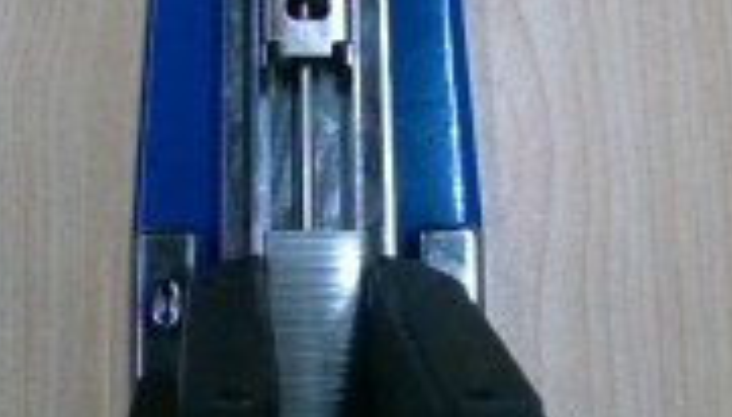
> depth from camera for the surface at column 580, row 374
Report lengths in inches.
Approx. 6.0 inches
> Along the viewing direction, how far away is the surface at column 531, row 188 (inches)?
Approx. 6.2 inches
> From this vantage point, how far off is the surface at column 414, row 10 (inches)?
Approx. 5.7 inches
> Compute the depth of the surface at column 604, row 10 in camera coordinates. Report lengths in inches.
Approx. 6.4 inches
